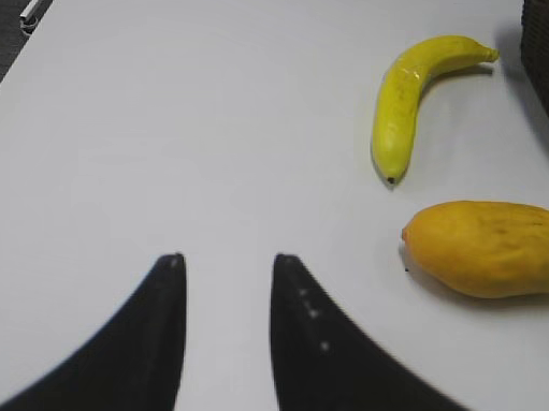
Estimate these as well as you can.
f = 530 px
L/R offset to the orange-yellow mango seen at 485,245 from the tips?
14.5cm right.

If we only count the gripper's forward direction, how far is the banana seen at 408,98 from the fingertips?
28.8cm.

Give the horizontal offset in the image from the fingertips to the banana seen at 408,98.
14.0cm right.

How far does the hand need to go straight ahead to be even with the orange-yellow mango seen at 485,245?
15.8cm.

